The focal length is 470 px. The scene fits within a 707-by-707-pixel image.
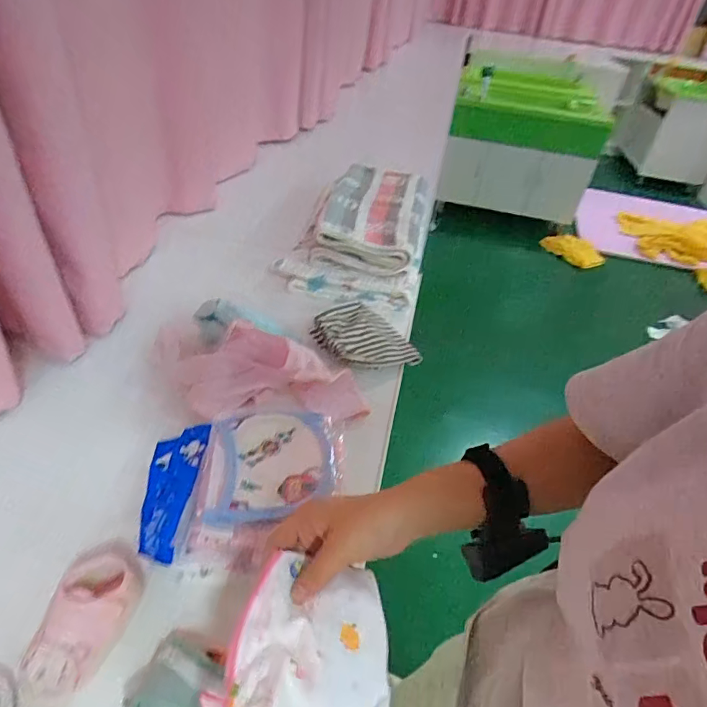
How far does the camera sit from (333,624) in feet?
1.117

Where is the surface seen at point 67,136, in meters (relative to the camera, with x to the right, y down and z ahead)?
(-0.360, -0.274, 0.591)

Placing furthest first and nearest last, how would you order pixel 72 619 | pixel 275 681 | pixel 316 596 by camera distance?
pixel 72 619
pixel 316 596
pixel 275 681

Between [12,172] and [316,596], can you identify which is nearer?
[316,596]

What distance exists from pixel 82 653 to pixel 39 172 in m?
0.511

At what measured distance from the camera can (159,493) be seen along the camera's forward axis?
49.1 centimetres

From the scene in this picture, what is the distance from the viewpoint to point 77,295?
2.157ft

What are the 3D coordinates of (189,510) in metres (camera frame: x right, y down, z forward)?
(-0.162, 0.155, 0.463)

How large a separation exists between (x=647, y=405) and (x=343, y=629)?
26.4cm

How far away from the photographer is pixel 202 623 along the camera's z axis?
1.410ft

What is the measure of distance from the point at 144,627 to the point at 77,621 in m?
0.062

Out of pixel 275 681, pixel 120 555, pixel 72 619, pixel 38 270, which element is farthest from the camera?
pixel 38 270

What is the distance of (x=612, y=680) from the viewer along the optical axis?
0.759 feet

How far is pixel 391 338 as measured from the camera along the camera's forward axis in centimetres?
74.6

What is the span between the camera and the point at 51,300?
60.8 cm

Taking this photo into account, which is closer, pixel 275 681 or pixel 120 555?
pixel 275 681

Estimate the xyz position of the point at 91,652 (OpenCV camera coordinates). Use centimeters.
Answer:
(-21.4, 24.5, 38.4)

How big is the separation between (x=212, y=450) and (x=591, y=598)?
0.380m

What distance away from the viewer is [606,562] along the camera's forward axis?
0.255 metres

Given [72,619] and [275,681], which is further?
[72,619]

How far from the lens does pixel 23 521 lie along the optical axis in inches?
21.24

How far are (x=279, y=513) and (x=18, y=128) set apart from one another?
499 mm

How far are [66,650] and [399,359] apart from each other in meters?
0.505
